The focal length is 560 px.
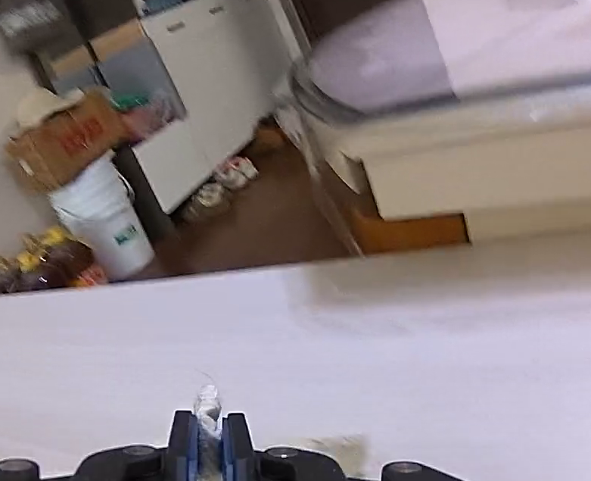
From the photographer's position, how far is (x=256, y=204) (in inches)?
96.37

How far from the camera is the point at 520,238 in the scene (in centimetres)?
30.9

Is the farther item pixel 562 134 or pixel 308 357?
pixel 308 357

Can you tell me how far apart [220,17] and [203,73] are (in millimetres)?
434

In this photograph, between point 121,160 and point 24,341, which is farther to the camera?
point 121,160

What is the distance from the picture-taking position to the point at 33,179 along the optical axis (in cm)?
201.9

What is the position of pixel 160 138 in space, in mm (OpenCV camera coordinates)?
(-578, -452, 2380)

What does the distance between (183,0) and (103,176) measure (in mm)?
1549

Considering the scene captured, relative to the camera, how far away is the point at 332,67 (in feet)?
1.47

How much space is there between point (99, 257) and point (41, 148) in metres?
0.50

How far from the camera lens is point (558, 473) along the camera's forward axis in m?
0.17

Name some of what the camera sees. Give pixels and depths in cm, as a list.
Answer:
- white bucket (112,230): 214.6 cm

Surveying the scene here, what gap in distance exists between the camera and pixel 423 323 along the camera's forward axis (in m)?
0.28

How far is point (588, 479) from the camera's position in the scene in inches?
6.52

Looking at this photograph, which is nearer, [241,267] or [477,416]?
[477,416]

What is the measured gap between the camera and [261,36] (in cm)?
317.0

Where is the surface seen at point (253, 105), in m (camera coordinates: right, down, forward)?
(-0.212, -0.736, 3.018)

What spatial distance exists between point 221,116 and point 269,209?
69.6 centimetres
